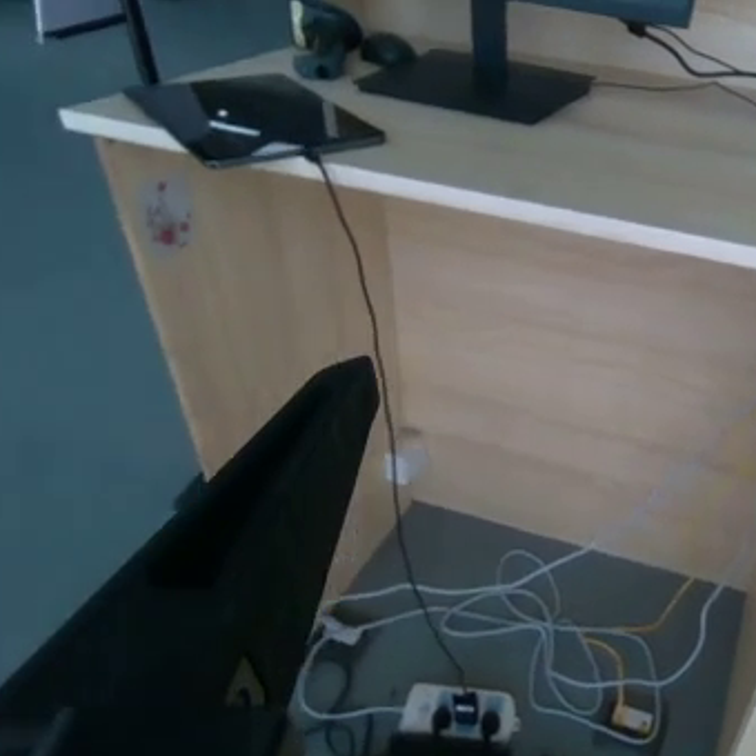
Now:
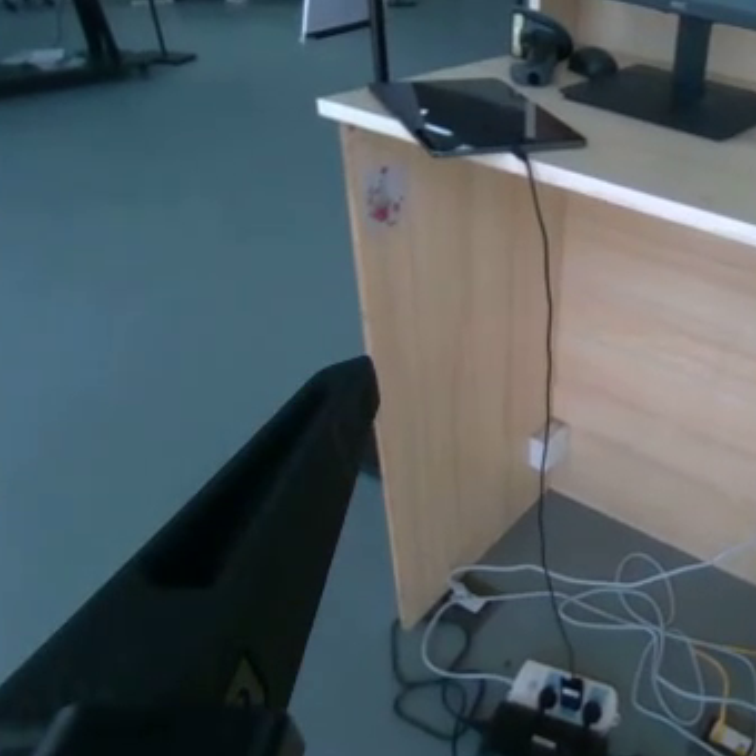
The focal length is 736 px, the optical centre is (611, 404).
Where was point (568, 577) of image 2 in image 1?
[444, 589]
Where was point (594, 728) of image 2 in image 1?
[495, 739]
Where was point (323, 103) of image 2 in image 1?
[68, 114]
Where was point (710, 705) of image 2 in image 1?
[608, 690]
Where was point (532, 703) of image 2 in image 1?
[426, 728]
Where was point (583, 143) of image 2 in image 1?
[383, 139]
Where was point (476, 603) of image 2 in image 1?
[352, 635]
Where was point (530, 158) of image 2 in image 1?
[324, 161]
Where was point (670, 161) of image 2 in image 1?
[479, 150]
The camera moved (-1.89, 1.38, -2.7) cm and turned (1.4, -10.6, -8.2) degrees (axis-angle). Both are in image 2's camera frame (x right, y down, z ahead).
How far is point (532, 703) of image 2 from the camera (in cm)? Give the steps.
Match in image 1: (426, 728)
Lens distortion: small
With the camera's turn undone = (426, 728) rotated by (-1.4, 10.6, 8.2) degrees = (520, 719)
Disparity in y = 719 - 703 = 16 px
Pixels from centre = 719 - 404 = 315 px
Depth = (focal length * move down - pixels from centre * move ahead) / disparity = (736 * 1.38 - 315 * (-2.7)) / 16 = (1015.68 - (-850.5)) / 16 = 1866.18 / 16 = 116.6 cm
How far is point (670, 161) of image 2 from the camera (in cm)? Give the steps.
Match in image 1: (479, 150)
Lens distortion: small
With the camera's turn undone = (479, 150) rotated by (-1.4, 10.6, 8.2) degrees = (652, 166)
Disparity in x = 652 - 670 = -18 px
Pixels from centre = 652 - 611 = 41 px
Depth = (focal length * move right - pixels from centre * move ahead) / disparity = (736 * (-1.89) - 41 * (-2.7)) / (-18) = (-1391.04 - (-110.7)) / (-18) = -1280.34 / (-18) = 71.1 cm
